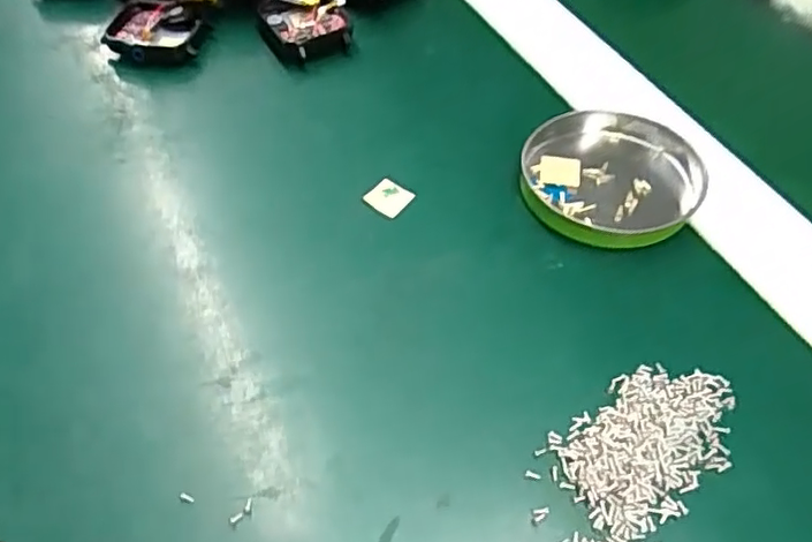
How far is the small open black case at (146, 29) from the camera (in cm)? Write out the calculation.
Opposite edges: (101, 36), (203, 39)
Physical size ≈ 4.9 cm
Apparent size = sqrt((203 - 101)^2 + (39 - 36)^2) = 102 px
Focal length ≈ 680 px
Distance from the camera = focal length * physical size / apparent size = 680 * 4.9 / 102 = 32.7 cm
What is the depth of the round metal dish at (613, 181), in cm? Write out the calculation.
Opposite edges: (518, 180), (708, 180)
Physical size ≈ 7.3 cm
Apparent size = 708 - 518 = 190 px
Distance from the camera = focal length * physical size / apparent size = 680 * 7.3 / 190 = 26.1 cm
